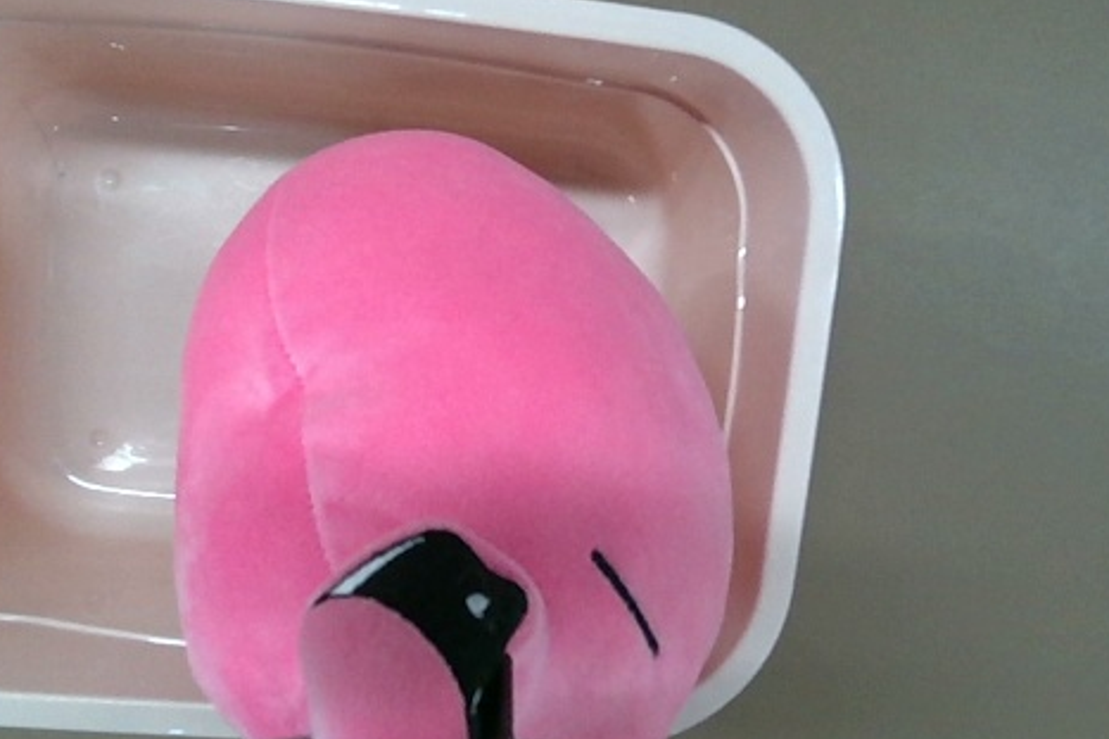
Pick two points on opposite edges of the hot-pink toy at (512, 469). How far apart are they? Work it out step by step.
True size ≈ 12.5 cm
Edge pixels: (191, 654), (695, 364)
Size in the image = sqrt((695 - 191)^2 + (654 - 364)^2) = 581 px
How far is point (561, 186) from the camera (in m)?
0.423
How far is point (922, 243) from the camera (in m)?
0.444
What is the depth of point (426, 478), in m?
0.175
